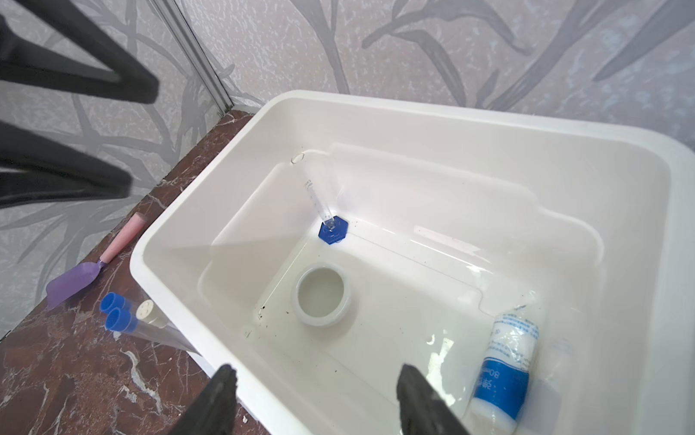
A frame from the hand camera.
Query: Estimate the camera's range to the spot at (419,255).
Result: 361 mm.
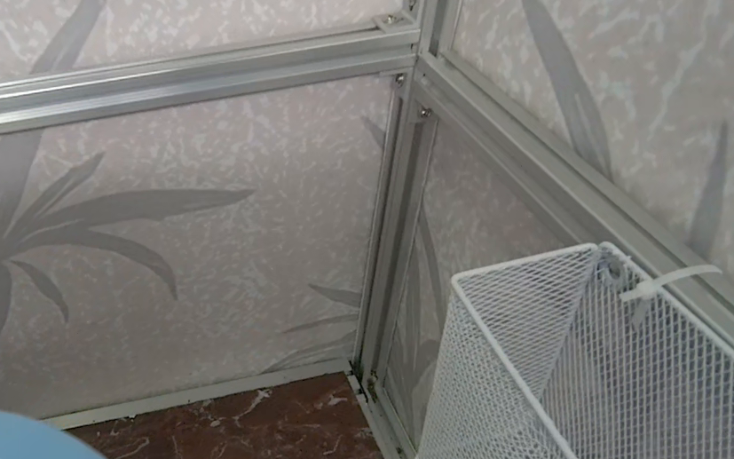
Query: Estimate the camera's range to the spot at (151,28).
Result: 490 mm.
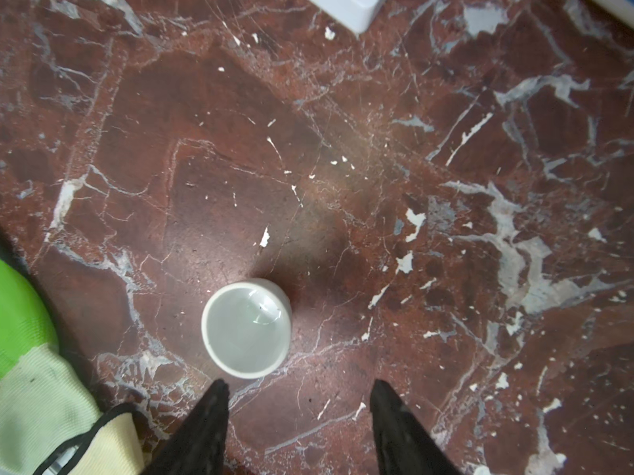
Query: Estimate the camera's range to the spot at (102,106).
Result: 162 mm.
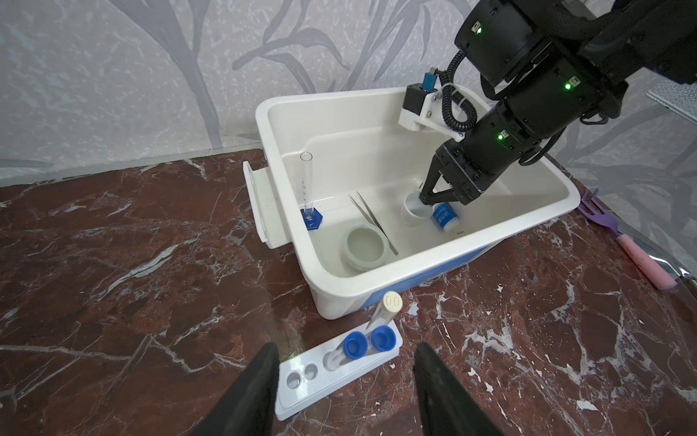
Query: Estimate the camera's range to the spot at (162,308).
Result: 305 mm.
